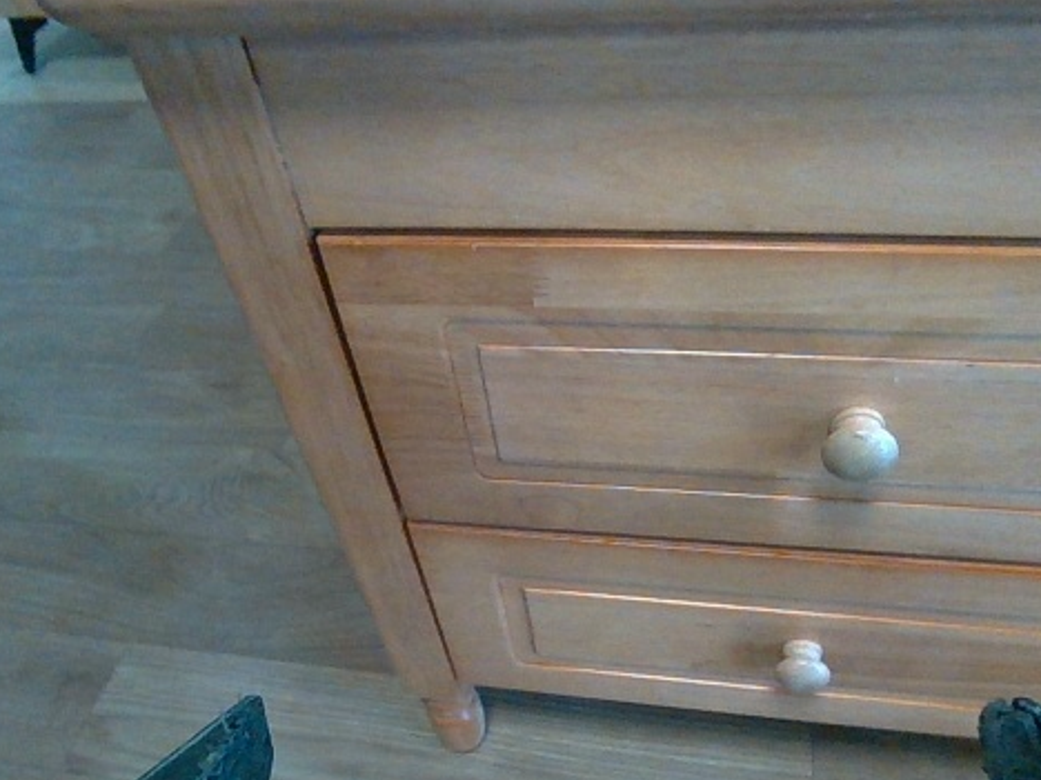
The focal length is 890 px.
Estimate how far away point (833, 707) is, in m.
0.469
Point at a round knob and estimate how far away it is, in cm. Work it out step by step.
Position in the image: (861, 450)
Edge pixels: (841, 414), (873, 478)
Span in the image = sqrt((873 - 841)**2 + (478 - 414)**2) = 72 px
Physical span ~ 2.5 cm
Depth = focal length * physical span / span in the image = 890 * 2.5 / 72 = 30.9 cm
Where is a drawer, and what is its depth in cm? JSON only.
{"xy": [574, 616], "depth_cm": 44.5}
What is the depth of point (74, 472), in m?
0.849
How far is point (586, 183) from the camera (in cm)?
26.1
